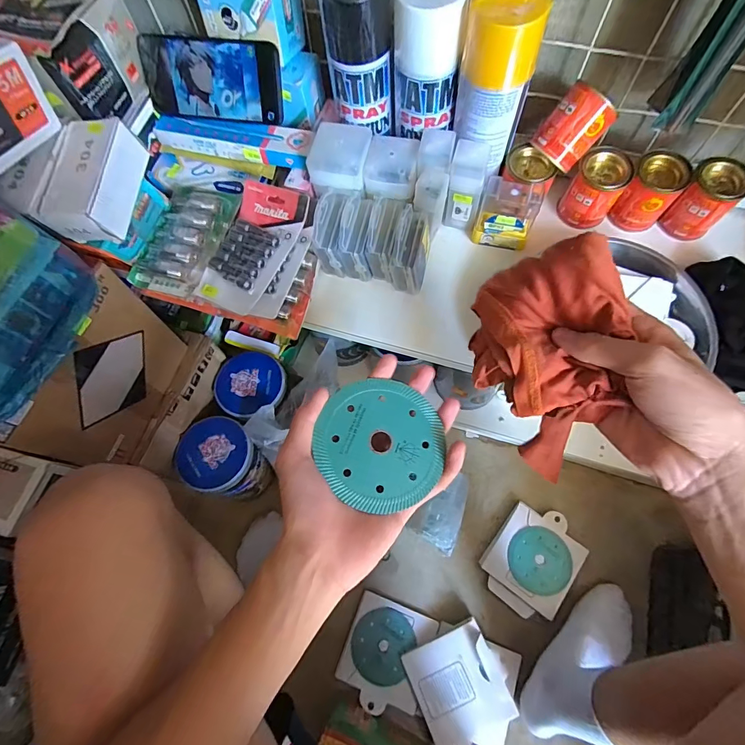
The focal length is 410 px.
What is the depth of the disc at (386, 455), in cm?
31.1
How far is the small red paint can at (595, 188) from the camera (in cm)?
46.0
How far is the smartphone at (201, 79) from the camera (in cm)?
45.9
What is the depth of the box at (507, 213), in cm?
45.2
